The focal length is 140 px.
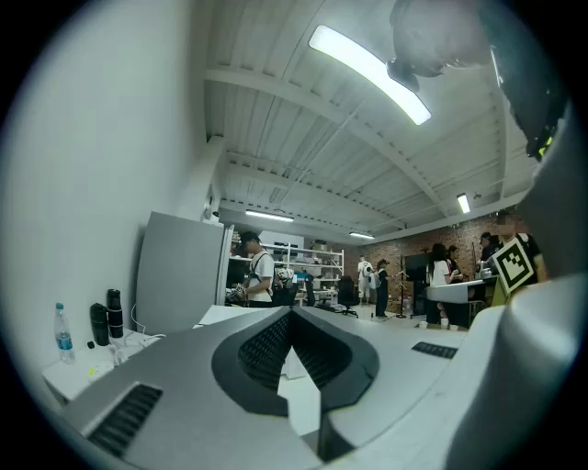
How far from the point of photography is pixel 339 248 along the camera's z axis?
5.070m

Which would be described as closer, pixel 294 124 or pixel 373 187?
pixel 294 124

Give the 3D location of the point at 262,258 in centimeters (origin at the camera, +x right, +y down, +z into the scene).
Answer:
(-35.6, 26.6, 154.5)

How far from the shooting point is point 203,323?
408mm

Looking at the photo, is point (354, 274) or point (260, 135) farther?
point (354, 274)

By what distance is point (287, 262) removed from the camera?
11.969 feet

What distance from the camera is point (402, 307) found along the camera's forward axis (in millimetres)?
3144

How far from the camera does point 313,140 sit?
5.566 ft

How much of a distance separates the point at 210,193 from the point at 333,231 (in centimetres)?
432.9

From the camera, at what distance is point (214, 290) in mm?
757

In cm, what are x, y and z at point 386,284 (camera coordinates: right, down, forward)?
(253.2, 134.5, 327.5)

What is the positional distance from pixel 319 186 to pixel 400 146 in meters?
1.622

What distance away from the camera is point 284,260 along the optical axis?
3.785 meters

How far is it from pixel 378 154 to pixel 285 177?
1.660 meters

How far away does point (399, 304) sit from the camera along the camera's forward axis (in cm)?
325.5

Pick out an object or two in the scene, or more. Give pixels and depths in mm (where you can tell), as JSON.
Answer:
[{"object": "grey cabinet", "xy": [179, 270], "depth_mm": 670}, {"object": "water bottle", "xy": [63, 332]}]

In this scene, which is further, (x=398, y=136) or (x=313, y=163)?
(x=313, y=163)

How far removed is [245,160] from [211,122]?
0.821m
